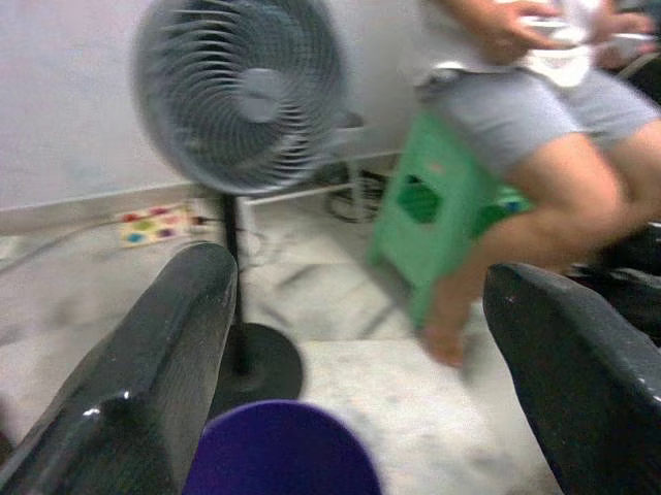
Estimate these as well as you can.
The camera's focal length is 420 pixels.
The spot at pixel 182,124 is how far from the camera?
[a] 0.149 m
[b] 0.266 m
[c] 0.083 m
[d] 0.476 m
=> d
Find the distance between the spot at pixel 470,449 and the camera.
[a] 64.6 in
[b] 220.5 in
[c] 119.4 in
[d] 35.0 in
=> d
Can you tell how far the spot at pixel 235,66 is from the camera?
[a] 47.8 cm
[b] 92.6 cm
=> a
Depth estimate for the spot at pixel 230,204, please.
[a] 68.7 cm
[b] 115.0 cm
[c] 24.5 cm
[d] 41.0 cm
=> a
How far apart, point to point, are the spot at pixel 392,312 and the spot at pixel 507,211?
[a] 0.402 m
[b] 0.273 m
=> a
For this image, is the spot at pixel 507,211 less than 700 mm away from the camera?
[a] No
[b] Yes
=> a
